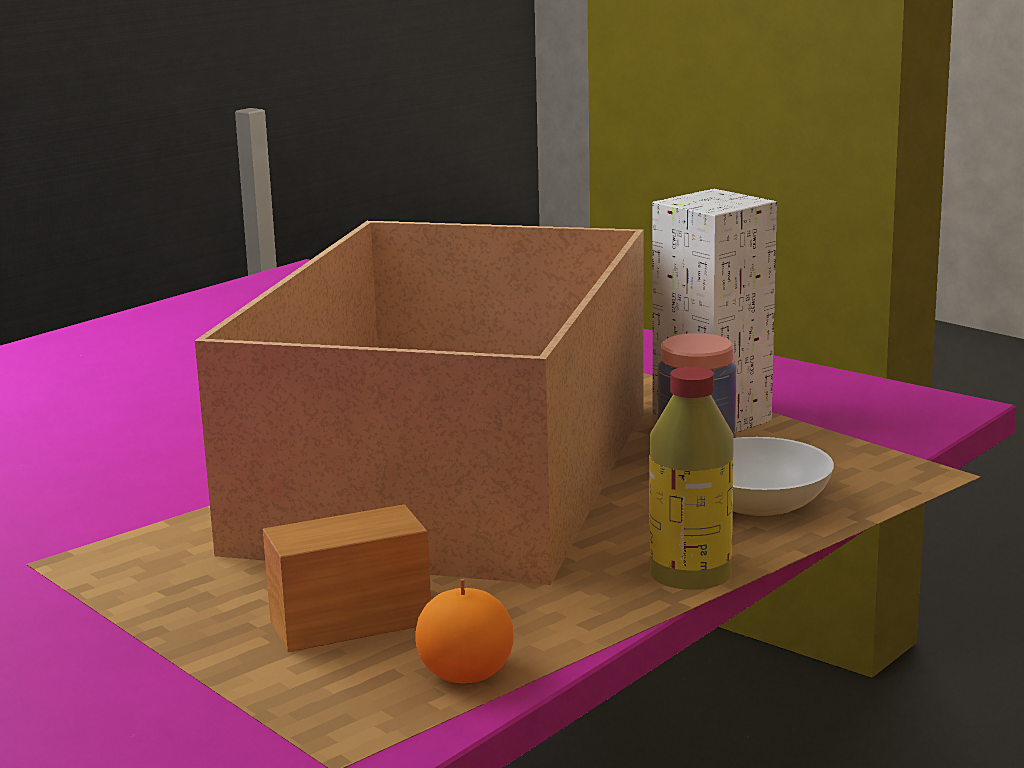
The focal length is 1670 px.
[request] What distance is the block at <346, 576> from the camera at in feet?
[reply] 3.6 feet
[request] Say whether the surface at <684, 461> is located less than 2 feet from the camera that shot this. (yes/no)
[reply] no
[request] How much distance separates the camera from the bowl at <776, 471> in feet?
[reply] 4.4 feet
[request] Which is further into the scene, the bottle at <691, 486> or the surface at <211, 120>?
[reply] the surface at <211, 120>
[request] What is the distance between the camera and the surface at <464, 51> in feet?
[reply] 17.1 feet
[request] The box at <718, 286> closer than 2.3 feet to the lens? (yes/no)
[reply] no
